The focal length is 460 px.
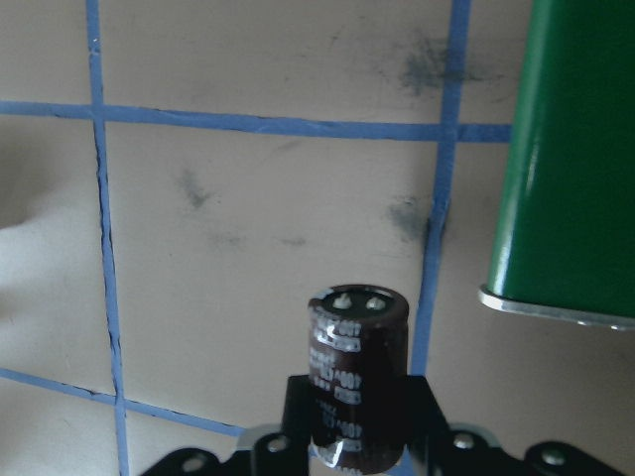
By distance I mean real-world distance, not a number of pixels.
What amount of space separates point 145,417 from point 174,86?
0.884 feet

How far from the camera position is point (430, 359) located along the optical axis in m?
0.301

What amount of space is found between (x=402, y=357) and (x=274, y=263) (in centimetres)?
18.9

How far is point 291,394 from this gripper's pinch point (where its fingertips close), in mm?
29

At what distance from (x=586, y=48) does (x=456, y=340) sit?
180 mm

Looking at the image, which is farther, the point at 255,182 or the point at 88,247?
the point at 88,247

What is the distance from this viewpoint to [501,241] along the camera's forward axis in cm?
21.3

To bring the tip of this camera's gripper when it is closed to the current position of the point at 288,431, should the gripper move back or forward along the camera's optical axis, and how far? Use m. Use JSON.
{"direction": "back", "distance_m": 0.042}

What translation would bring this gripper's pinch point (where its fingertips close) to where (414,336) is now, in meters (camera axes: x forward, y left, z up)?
(0.140, -0.049, -0.007)

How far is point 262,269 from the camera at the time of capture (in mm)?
320

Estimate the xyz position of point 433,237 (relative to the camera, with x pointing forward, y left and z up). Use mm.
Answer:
(281, -68, 0)

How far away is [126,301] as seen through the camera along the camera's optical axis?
36.2cm

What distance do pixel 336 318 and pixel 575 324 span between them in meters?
0.203

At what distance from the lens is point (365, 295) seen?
14.4 cm

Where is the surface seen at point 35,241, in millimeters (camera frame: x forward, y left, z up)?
(374, 234, -4)

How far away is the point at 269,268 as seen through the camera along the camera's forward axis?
319 millimetres

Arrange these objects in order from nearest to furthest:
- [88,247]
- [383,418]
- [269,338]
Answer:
[383,418] → [269,338] → [88,247]

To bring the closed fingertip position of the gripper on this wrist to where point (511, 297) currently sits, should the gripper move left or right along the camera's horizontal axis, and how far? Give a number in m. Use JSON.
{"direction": "right", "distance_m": 0.077}

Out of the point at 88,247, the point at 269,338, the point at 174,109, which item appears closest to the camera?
the point at 174,109

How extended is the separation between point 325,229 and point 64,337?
10.04 inches

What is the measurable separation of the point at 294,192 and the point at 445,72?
0.116 metres

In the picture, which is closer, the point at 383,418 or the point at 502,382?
the point at 383,418

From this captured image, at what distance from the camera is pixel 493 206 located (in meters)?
0.267

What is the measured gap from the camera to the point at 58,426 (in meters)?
0.419

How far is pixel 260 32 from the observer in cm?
28.2

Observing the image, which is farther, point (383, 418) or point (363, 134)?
point (363, 134)

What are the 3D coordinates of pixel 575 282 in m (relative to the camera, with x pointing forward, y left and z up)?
(0.205, -0.114, -0.020)
